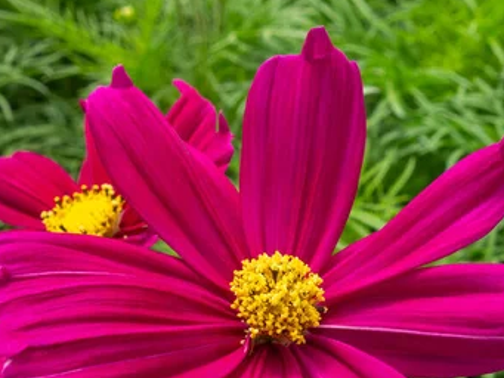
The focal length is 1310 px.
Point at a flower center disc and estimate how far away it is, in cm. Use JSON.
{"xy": [278, 297], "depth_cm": 16.9}
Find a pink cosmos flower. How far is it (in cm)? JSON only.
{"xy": [283, 321], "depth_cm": 17.0}
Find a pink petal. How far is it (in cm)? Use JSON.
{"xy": [464, 321], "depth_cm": 16.7}
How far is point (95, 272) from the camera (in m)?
0.160
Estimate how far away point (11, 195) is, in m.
0.200
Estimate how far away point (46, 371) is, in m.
0.152
